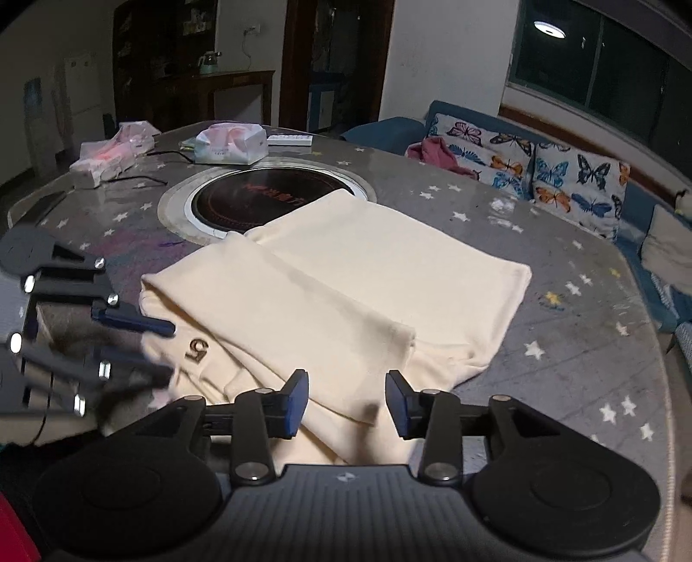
Is it more than 500 mm from the camera to the cream garment at pixel 368,268?
no
I'd like the distance from the camera to the grey star-patterned table at pixel 562,346. I need it in mm. Roughly is fine.
It's roughly 265 mm from the lens.
Estimate the camera's range to the round black cooktop at pixel 260,203. I need it in mm. Roughly is fine.
Estimated at 420 mm.
How far does the camera sit from the white remote at pixel 290,139? I need it in mm. Roughly is fine.
It's 620 mm away.
